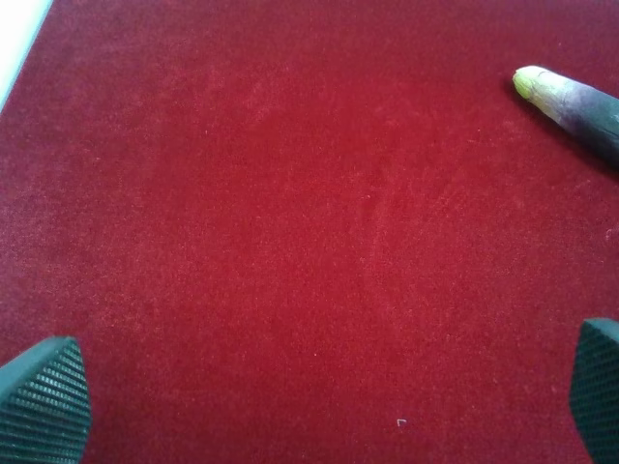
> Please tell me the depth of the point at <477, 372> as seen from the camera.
0.374m
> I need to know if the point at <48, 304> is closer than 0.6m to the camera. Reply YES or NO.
YES
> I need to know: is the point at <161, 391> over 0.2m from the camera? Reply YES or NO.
YES
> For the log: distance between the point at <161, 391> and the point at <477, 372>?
0.196m
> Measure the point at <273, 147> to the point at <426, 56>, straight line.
0.177m
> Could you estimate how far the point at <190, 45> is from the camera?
0.534m
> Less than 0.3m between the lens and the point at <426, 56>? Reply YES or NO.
NO
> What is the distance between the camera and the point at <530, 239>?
0.432m
